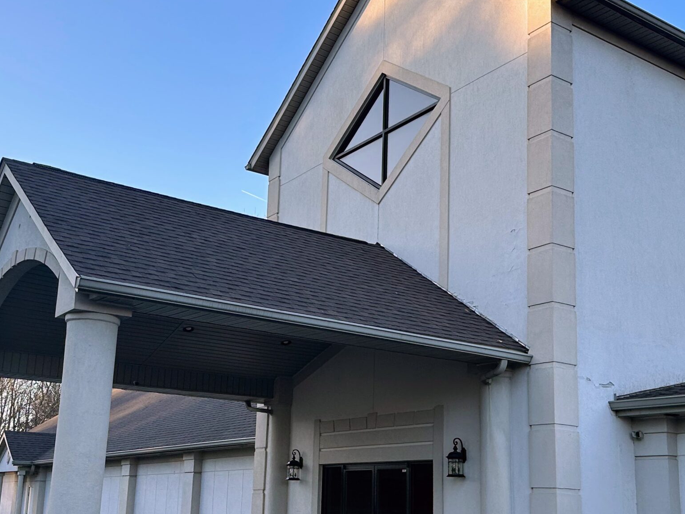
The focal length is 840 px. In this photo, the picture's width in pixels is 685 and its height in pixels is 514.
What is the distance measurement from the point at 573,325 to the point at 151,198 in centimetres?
617

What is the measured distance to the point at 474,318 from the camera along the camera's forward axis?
12281 millimetres

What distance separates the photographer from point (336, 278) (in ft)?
38.6

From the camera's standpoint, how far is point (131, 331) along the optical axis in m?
13.9

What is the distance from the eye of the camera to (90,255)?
891 cm

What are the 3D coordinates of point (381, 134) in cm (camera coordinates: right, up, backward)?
(74, 228, -1592)

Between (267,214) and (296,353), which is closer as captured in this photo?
(296,353)

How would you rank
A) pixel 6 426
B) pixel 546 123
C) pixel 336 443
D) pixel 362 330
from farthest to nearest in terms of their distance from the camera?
pixel 6 426
pixel 336 443
pixel 546 123
pixel 362 330

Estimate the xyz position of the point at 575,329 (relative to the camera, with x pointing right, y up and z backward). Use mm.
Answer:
(3255, -1017, -11545)

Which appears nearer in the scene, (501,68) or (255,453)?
(501,68)

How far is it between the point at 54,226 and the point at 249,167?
10.8 m

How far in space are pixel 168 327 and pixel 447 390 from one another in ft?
15.2

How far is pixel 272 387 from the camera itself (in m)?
16.8

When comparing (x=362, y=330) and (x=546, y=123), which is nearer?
(x=362, y=330)

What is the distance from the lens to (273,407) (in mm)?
16669

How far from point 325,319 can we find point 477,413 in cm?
376

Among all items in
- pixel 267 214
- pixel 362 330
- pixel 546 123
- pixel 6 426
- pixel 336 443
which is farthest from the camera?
pixel 6 426

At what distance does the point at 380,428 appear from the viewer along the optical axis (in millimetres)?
14288

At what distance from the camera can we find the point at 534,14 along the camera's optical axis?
12.7 metres

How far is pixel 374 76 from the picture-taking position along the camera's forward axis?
16358mm

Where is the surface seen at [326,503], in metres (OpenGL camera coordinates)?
(-0.30, -4.60, -15.32)

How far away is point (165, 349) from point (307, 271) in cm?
448

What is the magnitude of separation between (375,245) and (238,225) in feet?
11.2
